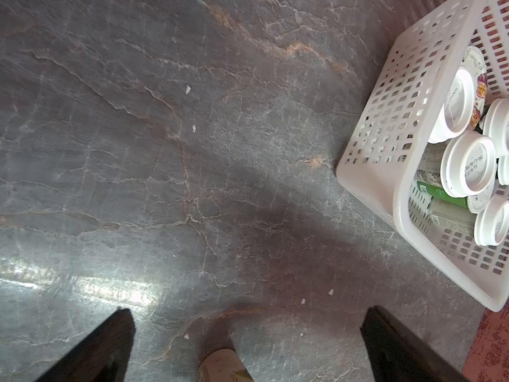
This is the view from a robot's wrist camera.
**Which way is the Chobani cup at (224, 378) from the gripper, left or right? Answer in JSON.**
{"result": "left"}

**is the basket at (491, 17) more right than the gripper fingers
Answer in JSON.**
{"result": true}

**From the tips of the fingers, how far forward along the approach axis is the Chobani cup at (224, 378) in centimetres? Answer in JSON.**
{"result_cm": 5.6}

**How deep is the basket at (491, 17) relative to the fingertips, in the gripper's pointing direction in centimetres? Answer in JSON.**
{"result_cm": 24.2}

